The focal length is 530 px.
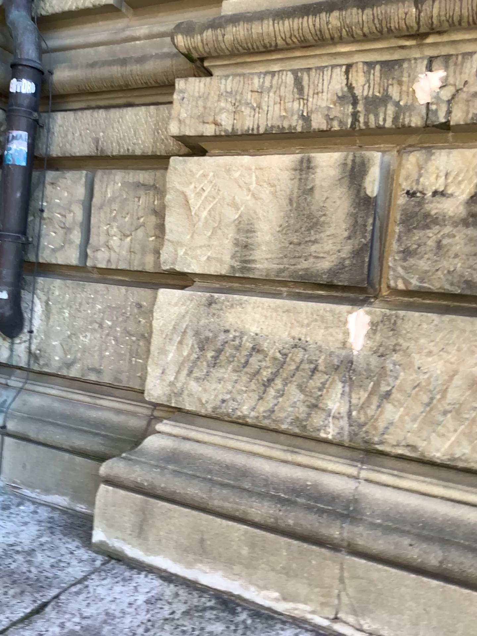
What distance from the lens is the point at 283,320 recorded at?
1824 mm

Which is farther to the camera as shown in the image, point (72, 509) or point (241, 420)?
point (72, 509)

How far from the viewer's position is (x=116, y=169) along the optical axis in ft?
8.06

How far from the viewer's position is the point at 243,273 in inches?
74.9

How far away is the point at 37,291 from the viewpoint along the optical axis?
2518 mm

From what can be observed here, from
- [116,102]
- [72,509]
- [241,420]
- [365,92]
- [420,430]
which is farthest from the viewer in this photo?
[116,102]

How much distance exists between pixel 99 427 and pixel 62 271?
2.45 ft

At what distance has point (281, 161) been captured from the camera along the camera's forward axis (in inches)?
73.0

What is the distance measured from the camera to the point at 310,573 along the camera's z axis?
1.63 m

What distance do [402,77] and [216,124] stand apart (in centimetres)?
66

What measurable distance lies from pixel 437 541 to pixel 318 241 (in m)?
0.99

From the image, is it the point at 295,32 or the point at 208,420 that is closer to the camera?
the point at 295,32

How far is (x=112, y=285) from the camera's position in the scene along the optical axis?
2.36 m

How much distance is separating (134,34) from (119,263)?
1054 mm

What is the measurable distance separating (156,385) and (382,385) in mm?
830

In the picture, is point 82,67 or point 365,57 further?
point 82,67

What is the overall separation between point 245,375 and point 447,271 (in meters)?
0.75

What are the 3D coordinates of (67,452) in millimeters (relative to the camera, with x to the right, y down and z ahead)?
(-753, 623, 2324)

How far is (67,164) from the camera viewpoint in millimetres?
2553

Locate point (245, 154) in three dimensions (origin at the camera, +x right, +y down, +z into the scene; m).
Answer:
(0.03, -0.60, 2.00)

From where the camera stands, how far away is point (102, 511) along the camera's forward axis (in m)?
1.95

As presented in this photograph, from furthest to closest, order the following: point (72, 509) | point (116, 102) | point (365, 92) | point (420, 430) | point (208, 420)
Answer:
1. point (116, 102)
2. point (72, 509)
3. point (208, 420)
4. point (365, 92)
5. point (420, 430)

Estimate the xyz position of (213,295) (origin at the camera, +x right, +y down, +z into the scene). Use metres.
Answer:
(-0.09, -0.06, 1.99)
